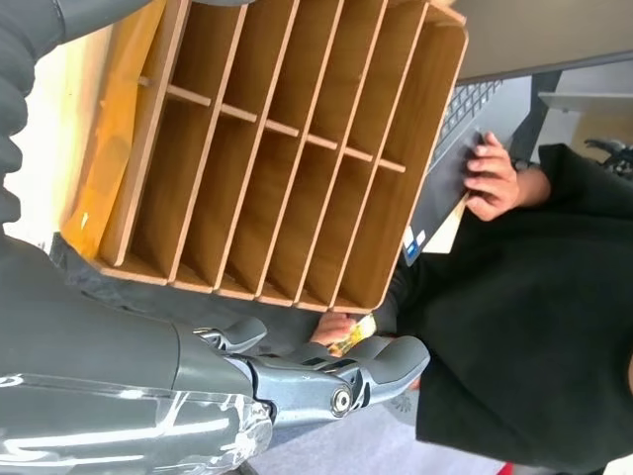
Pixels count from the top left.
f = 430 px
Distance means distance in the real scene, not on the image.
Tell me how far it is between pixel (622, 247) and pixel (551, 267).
0.088 m.
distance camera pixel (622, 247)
0.558 m.
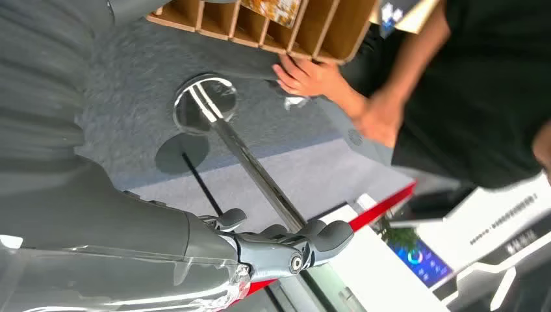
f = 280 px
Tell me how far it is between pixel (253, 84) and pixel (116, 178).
0.847 m.
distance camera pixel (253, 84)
1.469 m.
